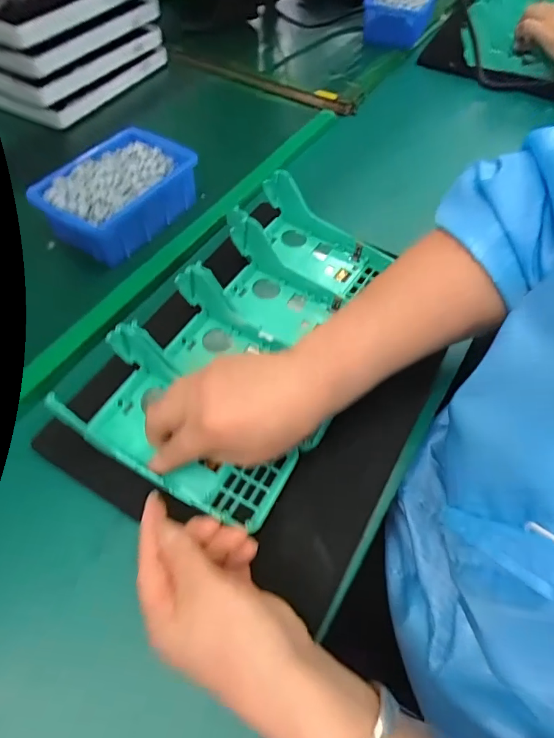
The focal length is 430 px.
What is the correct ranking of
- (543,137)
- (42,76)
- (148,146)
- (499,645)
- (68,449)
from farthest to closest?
(42,76)
(148,146)
(68,449)
(543,137)
(499,645)

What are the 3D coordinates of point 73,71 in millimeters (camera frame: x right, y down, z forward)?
(-259, -379, 545)

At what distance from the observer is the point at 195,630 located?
0.709 feet

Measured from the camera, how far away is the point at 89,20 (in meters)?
0.516

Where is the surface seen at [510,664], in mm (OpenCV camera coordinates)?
(104, 132, 191)

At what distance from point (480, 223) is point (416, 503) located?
0.217 m

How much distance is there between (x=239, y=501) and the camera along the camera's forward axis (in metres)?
0.313

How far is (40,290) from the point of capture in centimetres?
50.3

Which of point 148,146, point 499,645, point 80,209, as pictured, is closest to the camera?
point 499,645

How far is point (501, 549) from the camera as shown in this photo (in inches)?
7.03

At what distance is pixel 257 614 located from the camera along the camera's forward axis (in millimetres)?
222

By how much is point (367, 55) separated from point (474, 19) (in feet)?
0.640

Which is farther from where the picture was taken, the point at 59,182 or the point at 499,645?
the point at 59,182

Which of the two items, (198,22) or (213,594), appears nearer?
(213,594)

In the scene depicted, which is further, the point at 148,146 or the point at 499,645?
the point at 148,146

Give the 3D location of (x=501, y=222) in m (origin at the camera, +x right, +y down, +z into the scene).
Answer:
(0.138, -0.090, 0.265)

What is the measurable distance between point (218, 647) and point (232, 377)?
14.5 cm

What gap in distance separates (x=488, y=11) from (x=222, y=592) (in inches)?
36.36

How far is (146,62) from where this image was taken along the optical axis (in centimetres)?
62.1

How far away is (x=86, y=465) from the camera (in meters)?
0.334

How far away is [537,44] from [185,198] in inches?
24.11

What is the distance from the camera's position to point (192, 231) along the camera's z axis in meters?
0.467

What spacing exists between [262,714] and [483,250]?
0.282 m
